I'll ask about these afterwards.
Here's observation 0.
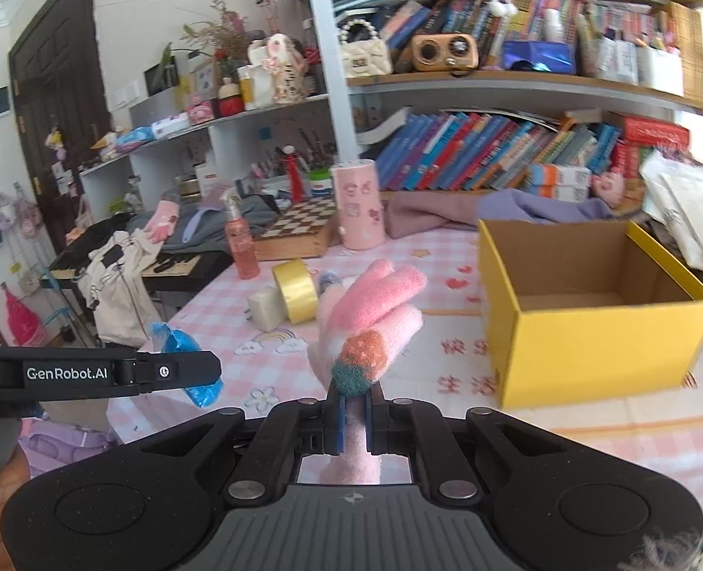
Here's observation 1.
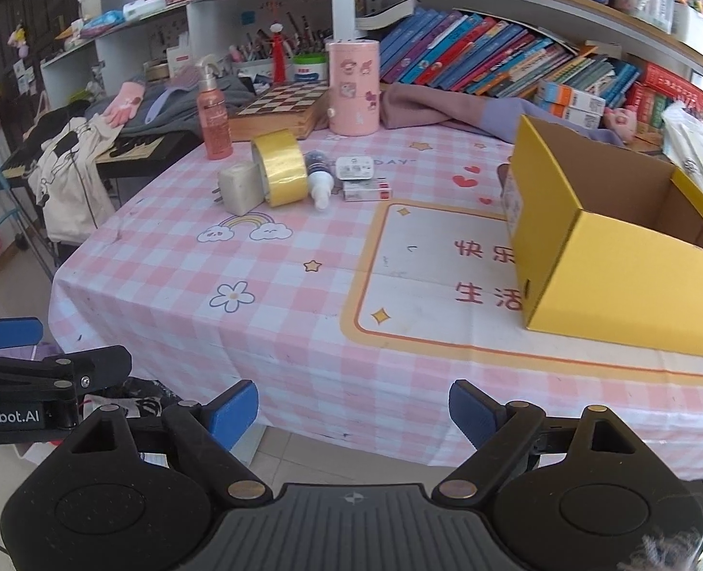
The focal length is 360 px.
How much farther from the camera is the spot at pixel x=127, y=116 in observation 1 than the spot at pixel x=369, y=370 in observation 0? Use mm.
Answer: 524
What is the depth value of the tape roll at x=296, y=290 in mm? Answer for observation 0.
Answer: 463
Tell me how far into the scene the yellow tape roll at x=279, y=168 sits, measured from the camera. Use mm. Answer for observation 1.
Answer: 355
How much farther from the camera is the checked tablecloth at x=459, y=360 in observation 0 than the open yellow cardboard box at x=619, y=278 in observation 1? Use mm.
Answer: 183
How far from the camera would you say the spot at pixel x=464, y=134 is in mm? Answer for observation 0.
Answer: 757
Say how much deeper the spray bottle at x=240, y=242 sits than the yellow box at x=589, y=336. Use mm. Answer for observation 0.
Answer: 372
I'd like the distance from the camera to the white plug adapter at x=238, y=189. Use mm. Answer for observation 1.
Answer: 370
